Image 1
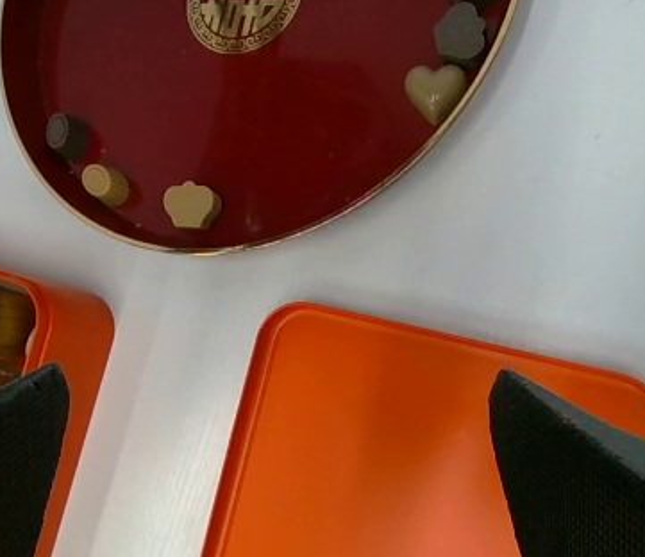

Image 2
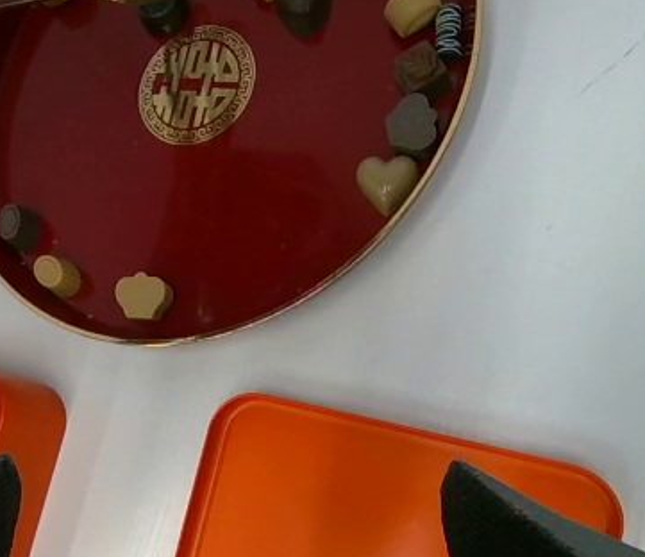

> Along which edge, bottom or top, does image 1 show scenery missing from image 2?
bottom
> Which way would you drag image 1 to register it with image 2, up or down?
down
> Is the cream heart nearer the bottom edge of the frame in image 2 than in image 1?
yes
